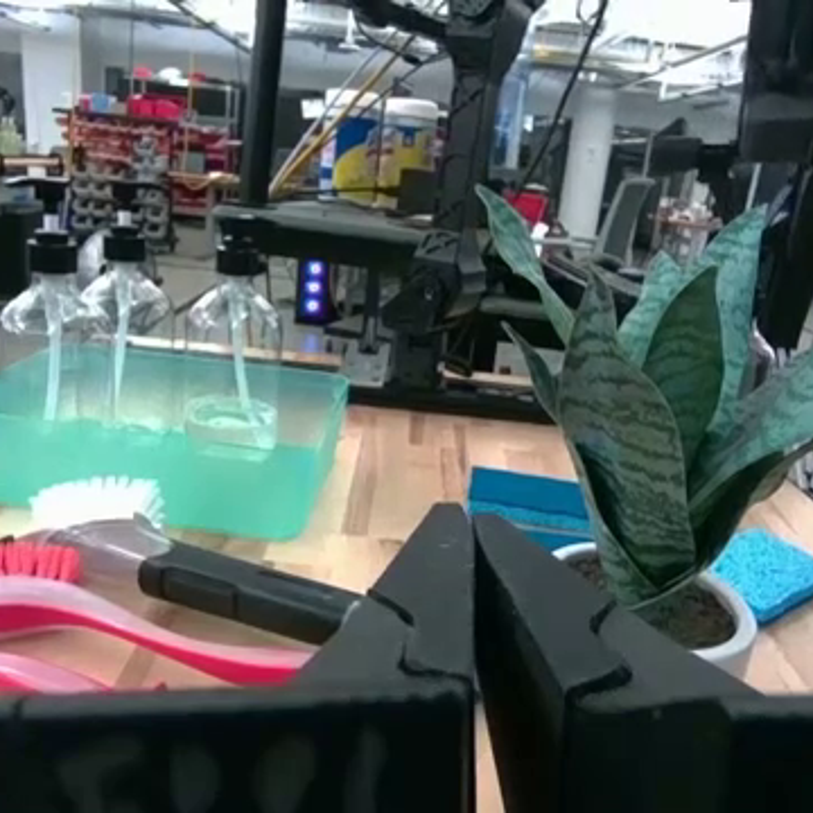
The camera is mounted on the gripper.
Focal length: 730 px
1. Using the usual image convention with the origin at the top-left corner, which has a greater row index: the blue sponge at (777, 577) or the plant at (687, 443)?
the blue sponge
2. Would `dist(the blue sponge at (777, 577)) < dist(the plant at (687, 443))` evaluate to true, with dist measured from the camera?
no
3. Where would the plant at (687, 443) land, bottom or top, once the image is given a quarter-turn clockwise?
bottom
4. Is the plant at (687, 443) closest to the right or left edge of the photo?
right
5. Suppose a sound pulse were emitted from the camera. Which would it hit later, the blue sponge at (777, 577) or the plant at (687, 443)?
the blue sponge
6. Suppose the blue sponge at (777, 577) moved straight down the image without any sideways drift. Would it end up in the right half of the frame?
yes
